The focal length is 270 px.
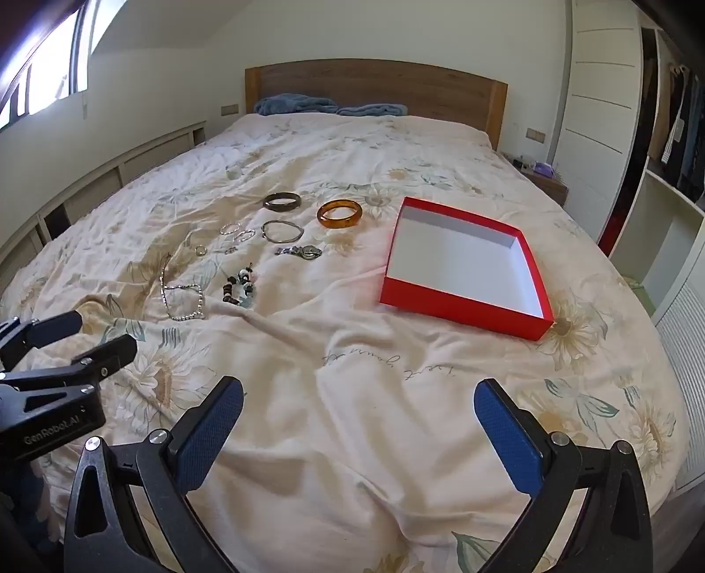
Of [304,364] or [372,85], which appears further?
[372,85]

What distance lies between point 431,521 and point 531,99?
231.2 cm

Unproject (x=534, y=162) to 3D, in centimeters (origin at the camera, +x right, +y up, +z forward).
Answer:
(137.5, 108.1, 160.6)

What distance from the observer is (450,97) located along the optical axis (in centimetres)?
137.5

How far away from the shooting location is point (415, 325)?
277 mm

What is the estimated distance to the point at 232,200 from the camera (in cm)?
45.9

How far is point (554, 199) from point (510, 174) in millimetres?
983

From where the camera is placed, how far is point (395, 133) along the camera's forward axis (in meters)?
1.111

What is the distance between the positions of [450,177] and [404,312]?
545mm

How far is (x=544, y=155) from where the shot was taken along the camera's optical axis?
1.546 metres

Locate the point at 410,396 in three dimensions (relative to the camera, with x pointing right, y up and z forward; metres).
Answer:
(0.043, -0.080, 0.215)

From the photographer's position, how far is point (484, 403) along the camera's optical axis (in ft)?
0.315

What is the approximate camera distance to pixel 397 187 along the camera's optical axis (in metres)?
0.551

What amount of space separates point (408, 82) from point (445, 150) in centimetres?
87.3

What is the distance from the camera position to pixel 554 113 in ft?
4.186

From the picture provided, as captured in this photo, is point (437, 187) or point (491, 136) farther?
point (491, 136)

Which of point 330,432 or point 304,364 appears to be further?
point 304,364

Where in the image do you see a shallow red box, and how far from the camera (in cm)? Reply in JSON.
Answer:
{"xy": [467, 304], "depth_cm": 26.2}
